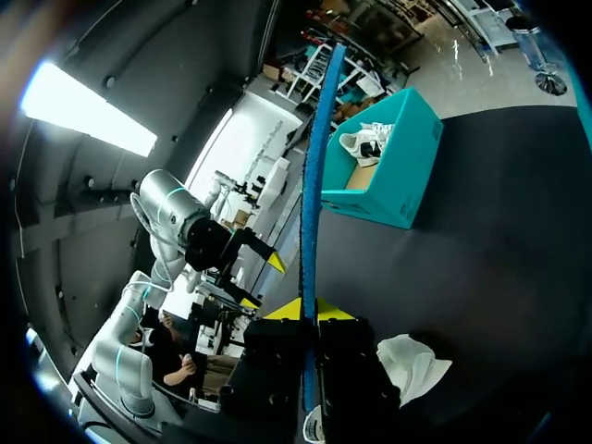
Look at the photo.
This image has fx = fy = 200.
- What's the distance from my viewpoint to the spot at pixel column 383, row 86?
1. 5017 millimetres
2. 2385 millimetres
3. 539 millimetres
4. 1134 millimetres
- 2. 2385 millimetres
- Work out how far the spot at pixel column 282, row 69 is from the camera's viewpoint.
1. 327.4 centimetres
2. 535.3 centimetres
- 1. 327.4 centimetres
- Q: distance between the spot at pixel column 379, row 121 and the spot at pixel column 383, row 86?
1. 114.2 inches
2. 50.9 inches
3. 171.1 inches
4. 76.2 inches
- 1. 114.2 inches
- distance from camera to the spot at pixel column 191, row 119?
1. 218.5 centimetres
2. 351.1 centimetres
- 2. 351.1 centimetres
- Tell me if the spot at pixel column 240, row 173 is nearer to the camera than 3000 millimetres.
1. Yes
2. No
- 2. No
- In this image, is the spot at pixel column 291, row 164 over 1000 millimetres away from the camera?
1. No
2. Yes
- 2. Yes
